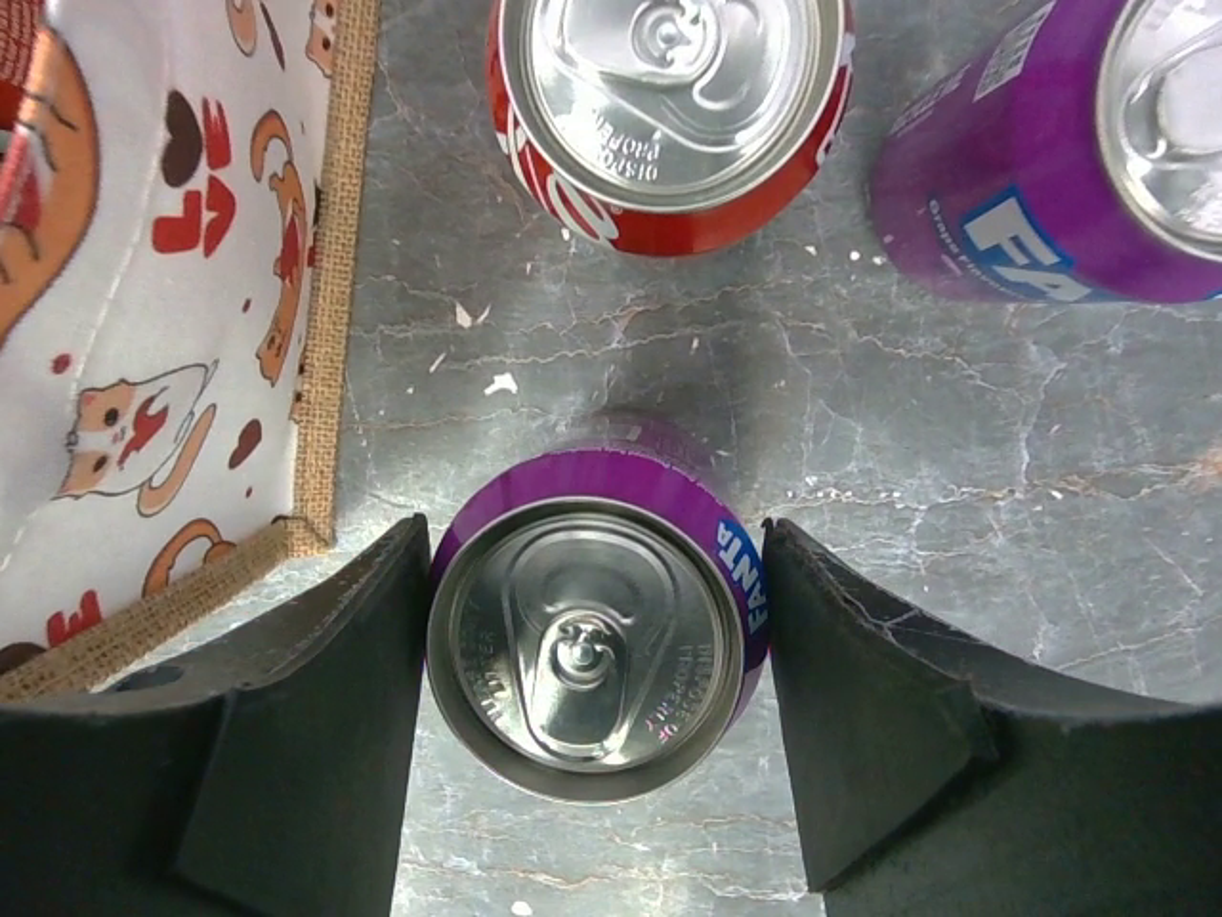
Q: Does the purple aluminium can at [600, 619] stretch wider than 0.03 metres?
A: yep
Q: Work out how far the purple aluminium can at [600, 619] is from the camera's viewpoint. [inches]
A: about 5 inches
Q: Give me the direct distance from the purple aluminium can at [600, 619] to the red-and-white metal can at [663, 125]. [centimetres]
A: about 8 centimetres
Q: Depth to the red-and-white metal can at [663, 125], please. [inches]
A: about 5 inches
